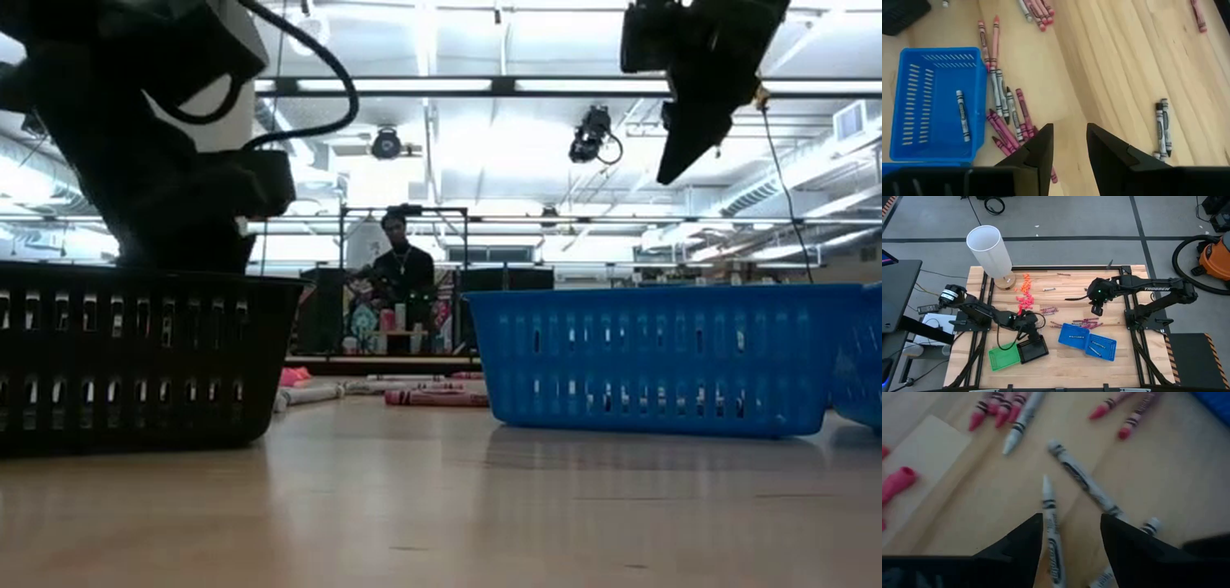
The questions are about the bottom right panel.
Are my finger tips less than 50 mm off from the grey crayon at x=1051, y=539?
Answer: yes
